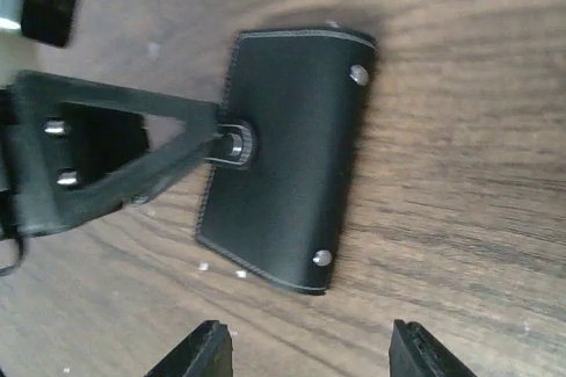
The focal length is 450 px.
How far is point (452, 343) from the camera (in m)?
0.151
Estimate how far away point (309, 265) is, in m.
0.177
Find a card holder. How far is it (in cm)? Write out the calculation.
Position in the image: (271, 215)
Edges: (259, 275), (310, 30)
Span in the image = sqrt((310 - 259)^2 + (275 - 30)^2) = 250 px
Real span: about 10.3 cm
Depth = focal length * real span / span in the image = 450 * 10.3 / 250 = 18.5 cm
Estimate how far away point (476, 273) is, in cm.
14.7
